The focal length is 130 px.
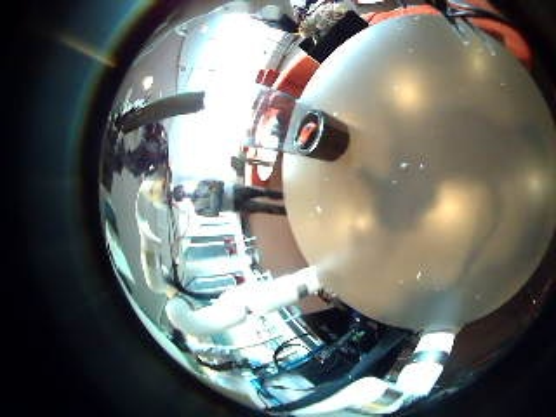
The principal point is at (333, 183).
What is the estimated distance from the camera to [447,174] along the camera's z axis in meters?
0.171

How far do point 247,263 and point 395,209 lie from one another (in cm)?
515.8

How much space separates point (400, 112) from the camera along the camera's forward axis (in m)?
0.227

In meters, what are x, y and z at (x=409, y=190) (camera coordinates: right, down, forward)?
(0.137, 0.012, 0.218)

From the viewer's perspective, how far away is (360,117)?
0.971 feet

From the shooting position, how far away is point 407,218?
217 mm

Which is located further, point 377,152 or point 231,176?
point 231,176

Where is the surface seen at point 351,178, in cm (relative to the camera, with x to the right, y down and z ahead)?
(4.3, -1.4, 31.0)

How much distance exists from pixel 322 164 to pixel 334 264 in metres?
0.298

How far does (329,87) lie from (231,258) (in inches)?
202.39

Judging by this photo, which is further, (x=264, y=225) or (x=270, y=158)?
(x=264, y=225)

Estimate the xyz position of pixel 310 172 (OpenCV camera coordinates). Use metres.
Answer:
(-0.079, -0.036, 0.427)

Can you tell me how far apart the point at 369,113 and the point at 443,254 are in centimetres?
32.7

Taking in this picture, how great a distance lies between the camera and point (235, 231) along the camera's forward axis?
155.19 inches

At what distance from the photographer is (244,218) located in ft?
14.349

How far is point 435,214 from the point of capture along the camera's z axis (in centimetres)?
18.3

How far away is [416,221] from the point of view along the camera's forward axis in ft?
0.673

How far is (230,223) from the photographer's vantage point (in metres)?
3.959

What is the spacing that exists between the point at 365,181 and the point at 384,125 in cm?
12.8

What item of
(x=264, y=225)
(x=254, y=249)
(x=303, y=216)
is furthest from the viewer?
(x=254, y=249)

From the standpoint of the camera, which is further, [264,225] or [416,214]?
[264,225]

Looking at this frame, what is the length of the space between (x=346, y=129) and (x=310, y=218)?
294mm

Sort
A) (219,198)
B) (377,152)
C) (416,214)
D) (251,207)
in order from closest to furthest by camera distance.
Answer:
(416,214)
(377,152)
(219,198)
(251,207)
